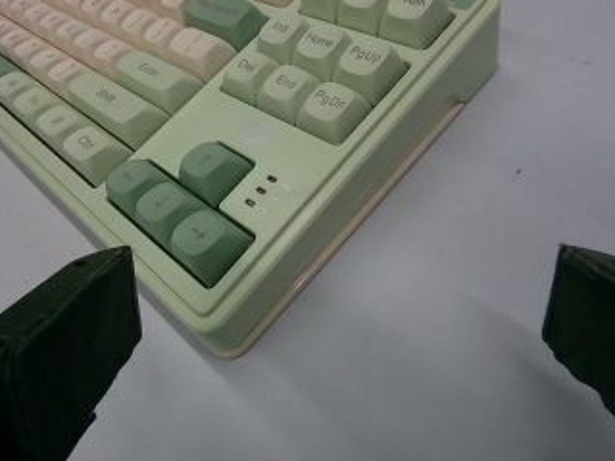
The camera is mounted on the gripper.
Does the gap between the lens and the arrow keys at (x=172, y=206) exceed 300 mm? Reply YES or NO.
NO
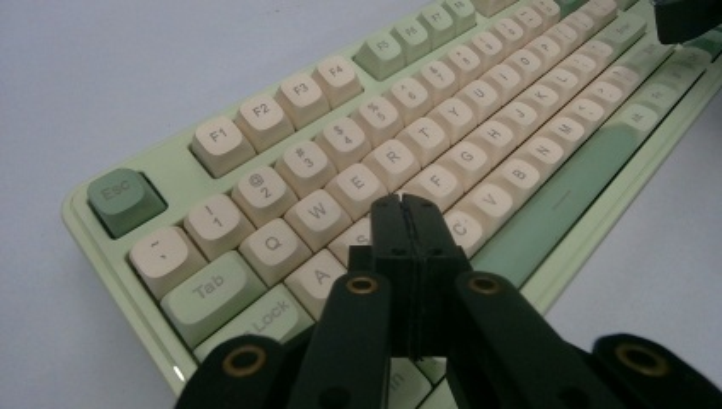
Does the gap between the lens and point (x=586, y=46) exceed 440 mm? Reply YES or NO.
NO
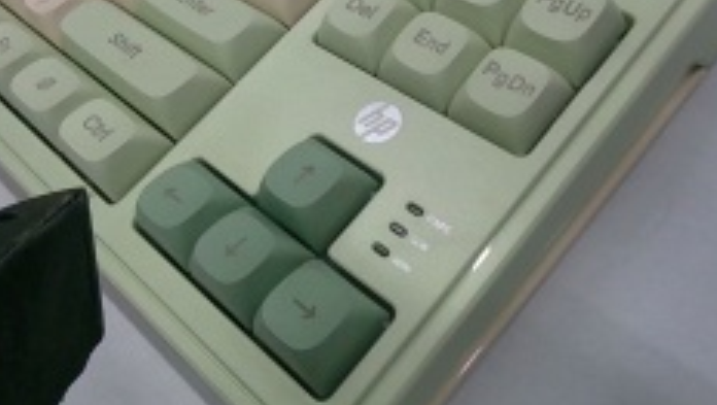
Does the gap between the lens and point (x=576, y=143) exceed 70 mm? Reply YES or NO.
YES
